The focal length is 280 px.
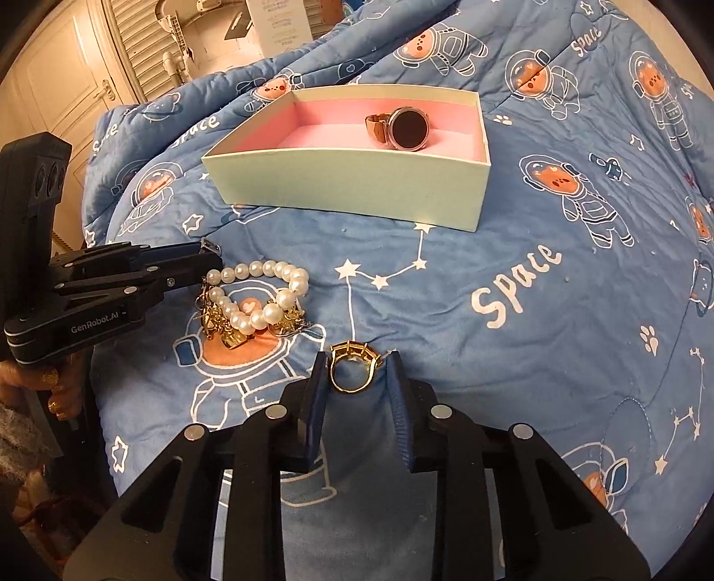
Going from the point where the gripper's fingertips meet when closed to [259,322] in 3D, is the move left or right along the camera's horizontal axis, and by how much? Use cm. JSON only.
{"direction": "left", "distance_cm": 4.7}

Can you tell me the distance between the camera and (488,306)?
12.6cm

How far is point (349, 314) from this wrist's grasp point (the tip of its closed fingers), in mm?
25

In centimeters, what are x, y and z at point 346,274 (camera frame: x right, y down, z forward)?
(-0.6, -0.7, 14.8)

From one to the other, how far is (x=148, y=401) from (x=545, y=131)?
0.423m

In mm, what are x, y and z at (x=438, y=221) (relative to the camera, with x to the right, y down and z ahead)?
(50, -40, 158)

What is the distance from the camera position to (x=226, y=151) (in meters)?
0.188

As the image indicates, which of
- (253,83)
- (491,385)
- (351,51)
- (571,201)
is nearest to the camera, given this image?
(491,385)

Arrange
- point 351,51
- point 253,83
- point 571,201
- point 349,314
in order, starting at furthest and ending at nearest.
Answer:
point 253,83, point 351,51, point 571,201, point 349,314

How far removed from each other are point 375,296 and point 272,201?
0.361 feet

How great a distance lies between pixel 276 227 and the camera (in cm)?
17.8

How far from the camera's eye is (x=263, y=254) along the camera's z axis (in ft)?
0.545

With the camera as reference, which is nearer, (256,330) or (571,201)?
(256,330)

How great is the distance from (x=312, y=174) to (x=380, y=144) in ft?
0.340

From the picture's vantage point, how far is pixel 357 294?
0.461ft

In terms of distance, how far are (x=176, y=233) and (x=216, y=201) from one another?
45 millimetres

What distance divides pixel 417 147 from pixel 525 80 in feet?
0.645

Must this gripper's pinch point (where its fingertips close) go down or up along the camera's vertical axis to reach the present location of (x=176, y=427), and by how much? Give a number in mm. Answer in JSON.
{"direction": "down", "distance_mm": 32}

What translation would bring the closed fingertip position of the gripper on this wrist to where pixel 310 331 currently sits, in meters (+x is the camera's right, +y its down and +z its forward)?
(-0.024, -0.015, 0.003)

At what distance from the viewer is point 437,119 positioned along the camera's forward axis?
22.6 cm

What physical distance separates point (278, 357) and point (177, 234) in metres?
0.152

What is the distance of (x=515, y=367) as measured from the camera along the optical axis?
10.7 cm

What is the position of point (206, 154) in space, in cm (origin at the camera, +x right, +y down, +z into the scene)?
(-11.6, -10.3, 17.1)

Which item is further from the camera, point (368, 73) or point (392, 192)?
point (368, 73)

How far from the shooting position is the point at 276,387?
116 mm

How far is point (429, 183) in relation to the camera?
0.451 feet
